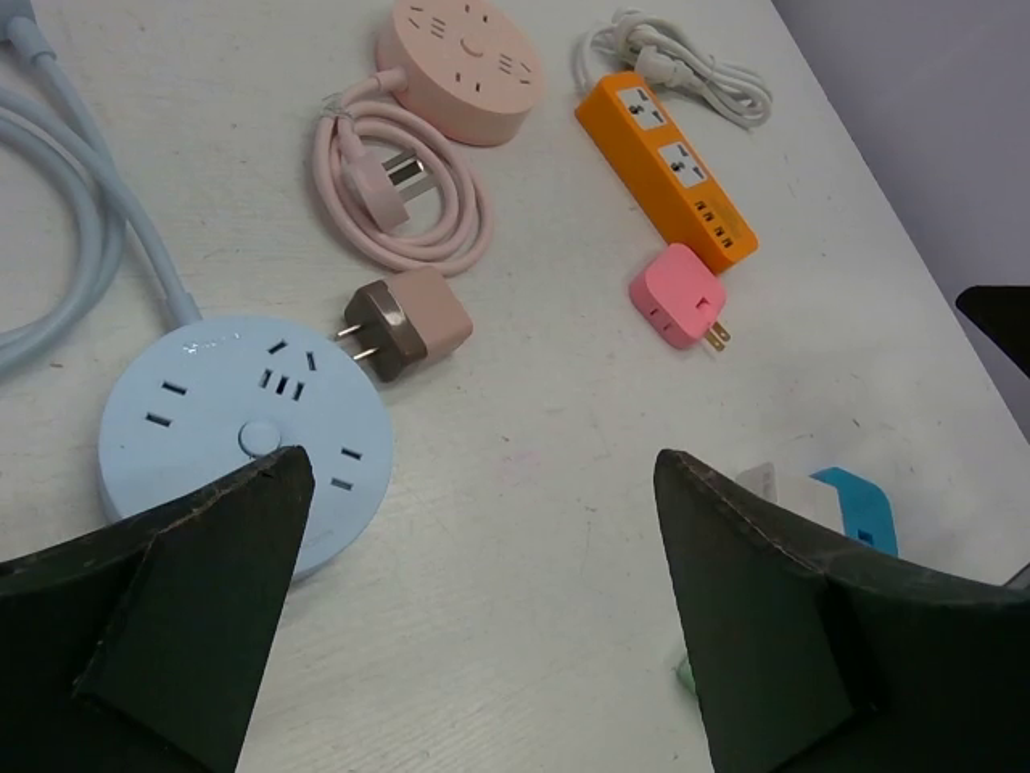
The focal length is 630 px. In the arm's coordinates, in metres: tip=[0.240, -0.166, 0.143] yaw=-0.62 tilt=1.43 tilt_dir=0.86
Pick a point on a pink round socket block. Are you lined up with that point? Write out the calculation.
Pink round socket block: pixel (470, 63)
Where the gripper would land if it went straight down: (325, 576)
Gap right in the image ≈ 0.031 m
Gap up in the image ≈ 0.294 m
Image right, in the arm's axes = (cos(yaw), sin(yaw)) = (cos(-0.62), sin(-0.62)) = (0.814, -0.581)
Image up, in the arm's axes = (-sin(yaw), cos(yaw)) = (0.581, 0.814)
Move = gap right × image right + gap up × image up = 0.031 × (0.814, -0.581) + 0.294 × (0.581, 0.814) = (0.196, 0.221) m
New position = tip + move = (0.240, -0.166) + (0.196, 0.221) = (0.436, 0.055) m
Length of the move = √(0.196² + 0.221²) = 0.295 m
Lined up (within 0.02 m)? 0.295 ≥ 0.02, so no
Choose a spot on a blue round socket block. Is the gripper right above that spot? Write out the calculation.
Blue round socket block: pixel (230, 390)
Where the gripper would land if it went straight down: (325, 576)
Gap right in the image ≈ -0.052 m
Gap up in the image ≈ 0.054 m
Image right, in the arm's axes = (cos(yaw), sin(yaw)) = (cos(-0.62), sin(-0.62)) = (0.814, -0.581)
Image up, in the arm's axes = (-sin(yaw), cos(yaw)) = (0.581, 0.814)
Move = gap right × image right + gap up × image up = -0.052 × (0.814, -0.581) + 0.054 × (0.581, 0.814) = (-0.011, 0.074) m
New position = tip + move = (0.240, -0.166) + (-0.011, 0.074) = (0.229, -0.092) m
Length of the move = √((-0.011)² + 0.074²) = 0.075 m
Lined up (within 0.02 m)? 0.075 ≥ 0.02, so no
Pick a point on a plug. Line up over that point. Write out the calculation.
Plug: pixel (406, 318)
Where the gripper would land if it went straight down: (325, 576)
Gap right in the image ≈ 0.012 m
Gap up in the image ≈ 0.108 m
Image right, in the arm's axes = (cos(yaw), sin(yaw)) = (cos(-0.62), sin(-0.62)) = (0.814, -0.581)
Image up, in the arm's axes = (-sin(yaw), cos(yaw)) = (0.581, 0.814)
Move = gap right × image right + gap up × image up = 0.012 × (0.814, -0.581) + 0.108 × (0.581, 0.814) = (0.073, 0.081) m
New position = tip + move = (0.240, -0.166) + (0.073, 0.081) = (0.313, -0.085) m
Length of the move = √(0.073² + 0.081²) = 0.109 m
Lined up already (within 0.02 m)? 0.109 ≥ 0.02, so no
